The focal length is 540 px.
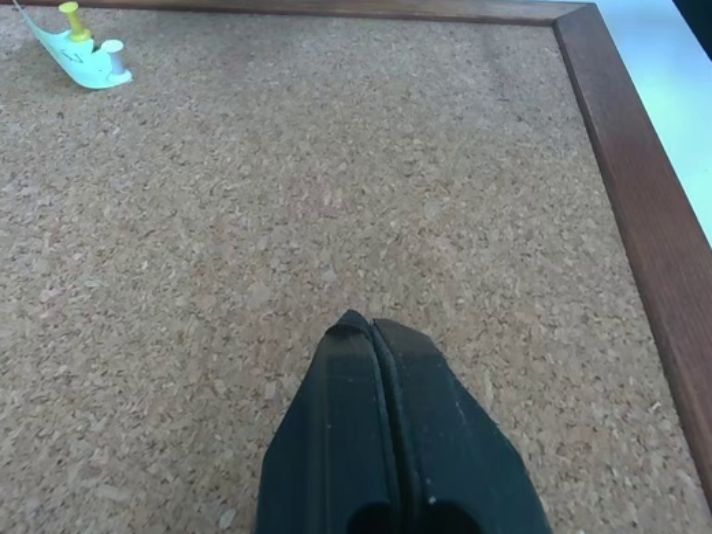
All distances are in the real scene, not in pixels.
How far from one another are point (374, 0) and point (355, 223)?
129mm

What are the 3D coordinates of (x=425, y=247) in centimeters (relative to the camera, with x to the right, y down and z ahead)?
(1.6, -0.4, 12.8)

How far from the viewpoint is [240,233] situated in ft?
0.426

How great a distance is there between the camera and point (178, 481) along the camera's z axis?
89 millimetres

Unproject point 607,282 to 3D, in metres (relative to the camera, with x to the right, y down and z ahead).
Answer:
(0.055, 0.004, 0.122)

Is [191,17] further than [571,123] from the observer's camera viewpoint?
Yes

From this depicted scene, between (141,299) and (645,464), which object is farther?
(141,299)

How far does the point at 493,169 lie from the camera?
0.149 metres

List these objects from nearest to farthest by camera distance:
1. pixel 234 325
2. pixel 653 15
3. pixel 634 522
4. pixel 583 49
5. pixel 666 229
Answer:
1. pixel 634 522
2. pixel 234 325
3. pixel 666 229
4. pixel 583 49
5. pixel 653 15

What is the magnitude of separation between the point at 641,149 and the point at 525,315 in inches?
2.82

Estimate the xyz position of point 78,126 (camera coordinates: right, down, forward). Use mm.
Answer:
(-84, -42, 160)

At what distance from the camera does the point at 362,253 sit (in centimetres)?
12.6

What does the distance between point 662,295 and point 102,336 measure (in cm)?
11.8

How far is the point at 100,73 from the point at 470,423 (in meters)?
0.170

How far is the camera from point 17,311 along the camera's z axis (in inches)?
4.40

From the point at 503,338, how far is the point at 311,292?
0.134ft

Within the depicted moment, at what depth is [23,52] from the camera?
193mm

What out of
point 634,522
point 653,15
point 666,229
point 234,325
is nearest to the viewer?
point 634,522

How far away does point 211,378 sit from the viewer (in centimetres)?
10.2

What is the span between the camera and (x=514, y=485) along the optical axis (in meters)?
0.062

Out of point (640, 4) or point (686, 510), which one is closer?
point (686, 510)

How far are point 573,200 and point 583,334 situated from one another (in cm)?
4.3

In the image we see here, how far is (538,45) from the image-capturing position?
0.658 feet
